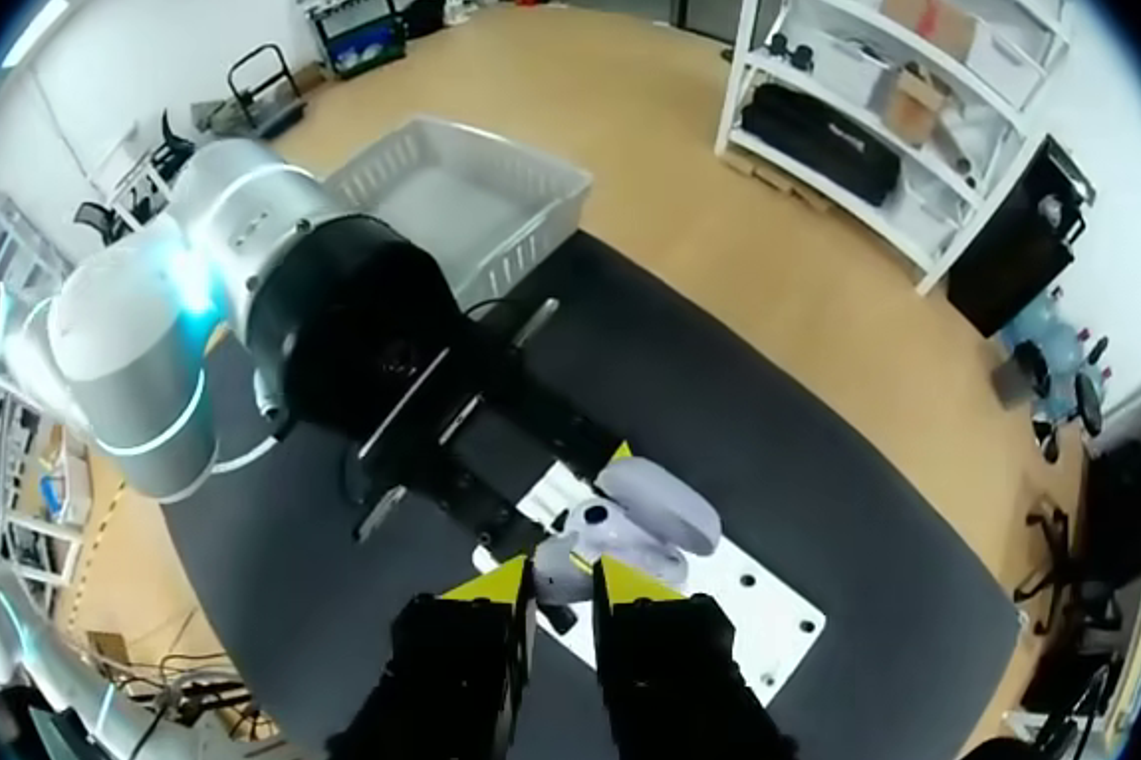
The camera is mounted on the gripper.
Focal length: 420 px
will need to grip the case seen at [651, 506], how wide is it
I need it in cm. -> around 2.0 cm
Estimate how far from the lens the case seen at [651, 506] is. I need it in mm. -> around 136 mm
